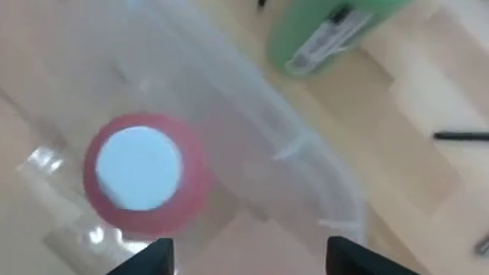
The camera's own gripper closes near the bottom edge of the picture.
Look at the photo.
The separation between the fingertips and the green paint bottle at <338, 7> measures 14 centimetres.
